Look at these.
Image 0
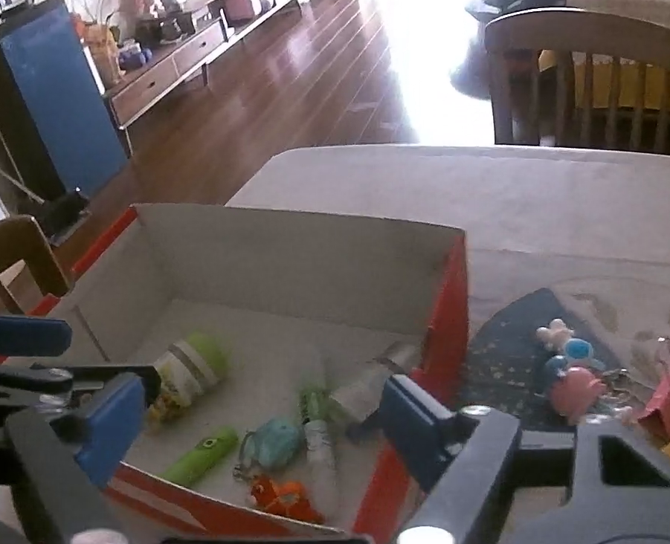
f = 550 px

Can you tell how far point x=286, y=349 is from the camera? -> 0.43 metres or so.
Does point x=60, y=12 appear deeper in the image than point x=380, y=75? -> No
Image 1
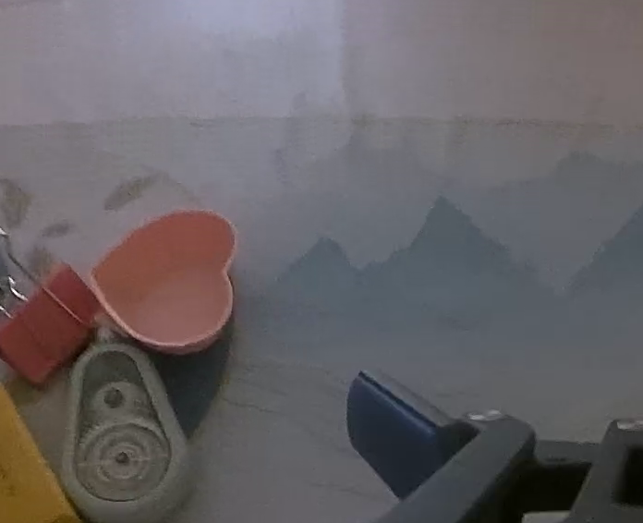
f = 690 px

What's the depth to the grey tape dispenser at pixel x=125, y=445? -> Roughly 0.25 metres.
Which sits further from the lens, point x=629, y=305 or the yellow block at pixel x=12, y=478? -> It would be point x=629, y=305.
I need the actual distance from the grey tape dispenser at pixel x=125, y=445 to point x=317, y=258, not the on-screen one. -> About 0.13 metres, straight-line.
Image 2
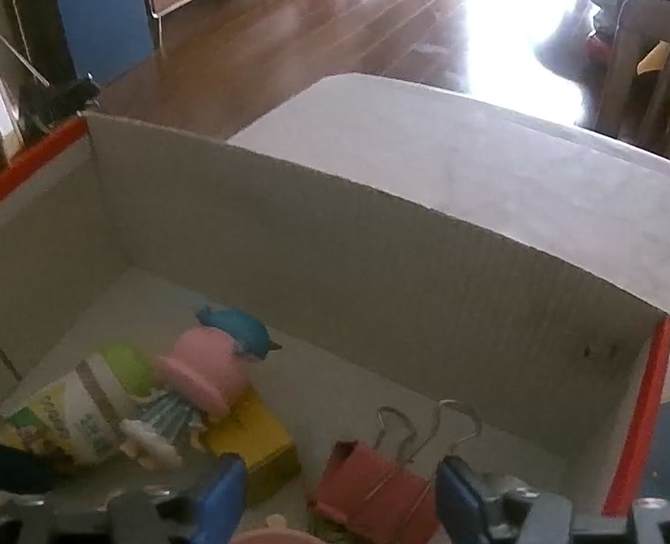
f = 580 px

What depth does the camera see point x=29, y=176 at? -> Around 0.24 metres.
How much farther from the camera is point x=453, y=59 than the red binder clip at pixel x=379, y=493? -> Roughly 1.95 metres.
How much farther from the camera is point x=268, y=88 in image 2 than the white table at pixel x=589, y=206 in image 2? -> 1.65 metres more distance.
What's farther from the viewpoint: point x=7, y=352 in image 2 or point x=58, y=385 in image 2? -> I think point x=7, y=352 in image 2.
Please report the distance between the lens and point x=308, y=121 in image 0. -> It's 2.45 metres away.
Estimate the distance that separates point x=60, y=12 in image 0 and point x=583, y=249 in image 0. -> 2.21 metres
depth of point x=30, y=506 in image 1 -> Maybe 0.21 metres.
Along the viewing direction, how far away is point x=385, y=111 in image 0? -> Somewhere near 2.40 metres.
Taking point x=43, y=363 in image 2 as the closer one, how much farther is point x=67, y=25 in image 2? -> 1.46 metres, approximately.
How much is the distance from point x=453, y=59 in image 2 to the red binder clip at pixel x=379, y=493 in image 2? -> Somewhere around 2.20 metres.
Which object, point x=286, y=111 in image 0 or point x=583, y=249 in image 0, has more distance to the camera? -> Point x=286, y=111 in image 0 is the more distant one.
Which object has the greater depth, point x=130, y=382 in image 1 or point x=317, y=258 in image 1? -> Farther: point x=317, y=258 in image 1
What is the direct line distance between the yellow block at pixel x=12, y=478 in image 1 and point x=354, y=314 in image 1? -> My estimate is 0.16 metres.
